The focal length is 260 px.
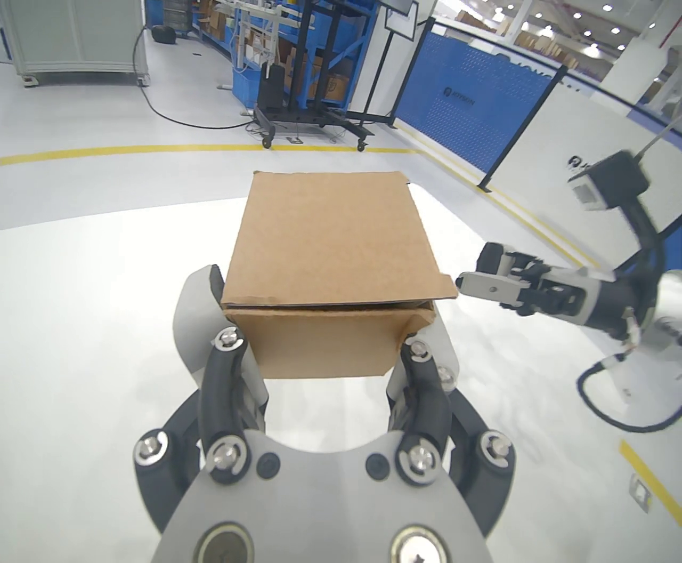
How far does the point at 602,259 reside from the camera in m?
2.037

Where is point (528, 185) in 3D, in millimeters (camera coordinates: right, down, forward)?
(1920, -953, 2321)

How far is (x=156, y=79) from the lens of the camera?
7.354ft

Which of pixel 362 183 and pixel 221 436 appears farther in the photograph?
pixel 362 183

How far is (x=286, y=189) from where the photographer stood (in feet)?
0.404

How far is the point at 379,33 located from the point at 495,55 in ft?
3.600

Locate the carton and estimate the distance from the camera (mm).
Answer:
(327, 265), 99 mm

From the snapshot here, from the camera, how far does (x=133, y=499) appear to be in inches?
6.29

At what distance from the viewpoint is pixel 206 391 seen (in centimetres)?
7.0

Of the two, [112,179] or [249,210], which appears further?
[112,179]

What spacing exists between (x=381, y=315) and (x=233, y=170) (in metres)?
1.746

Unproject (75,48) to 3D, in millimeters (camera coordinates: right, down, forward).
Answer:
(-1910, -1809, 1660)

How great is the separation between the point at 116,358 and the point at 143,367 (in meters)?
0.024

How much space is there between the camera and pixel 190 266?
289mm

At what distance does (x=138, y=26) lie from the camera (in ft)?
5.900

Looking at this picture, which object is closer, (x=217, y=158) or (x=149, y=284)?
(x=149, y=284)

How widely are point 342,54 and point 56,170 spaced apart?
2423 mm

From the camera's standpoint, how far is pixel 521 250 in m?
1.963
